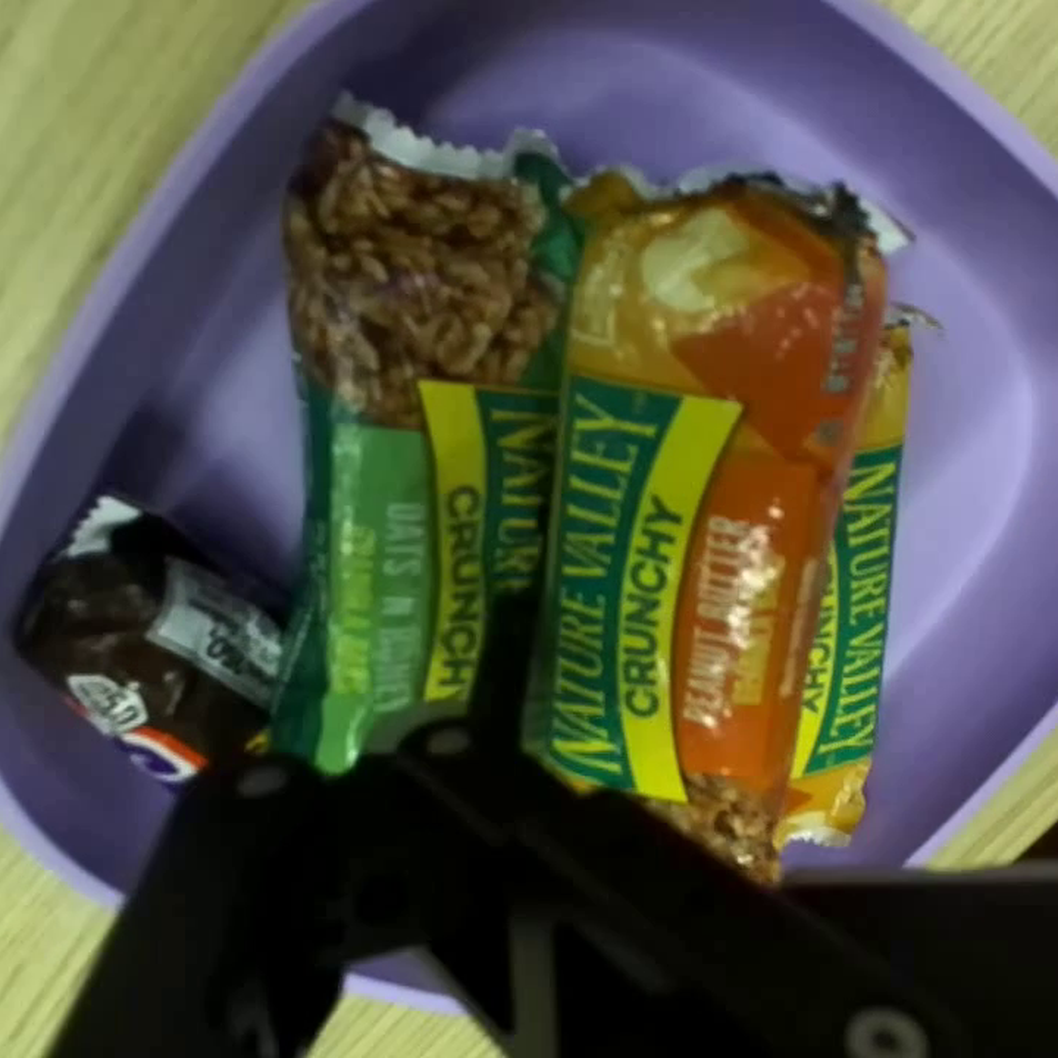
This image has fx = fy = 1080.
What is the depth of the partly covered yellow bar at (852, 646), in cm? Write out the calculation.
Actual size ~ 9.9 cm
Endpoints: (817, 846), (912, 307)
Apparent size = sqrt((912 - 817)**2 + (846 - 307)**2) = 547 px
Distance from the camera = focal length * actual size / apparent size = 1080 * 9.9 / 547 = 19.5 cm
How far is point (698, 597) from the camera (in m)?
0.151
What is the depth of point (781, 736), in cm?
16.1
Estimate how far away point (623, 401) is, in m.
0.144
